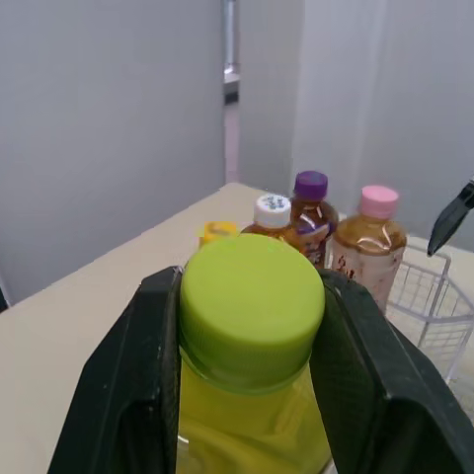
The green cap near (251,291) remains still. In the picture, must the white cap near (274,207) travel down or up to get to it? Answer: down
The green cap near (251,291) doesn't move, so does the white cap near (274,207) have to travel farther from the camera or closer to the camera to get to it? Answer: closer
Is the white cap near (274,207) narrow enough to fit between gripper fingers that open to 0.01 meters? (Y/N) Answer: N
Is the green cap near (251,291) too wide to grasp if the fingers open to 0.056 meters? (Y/N) Answer: N
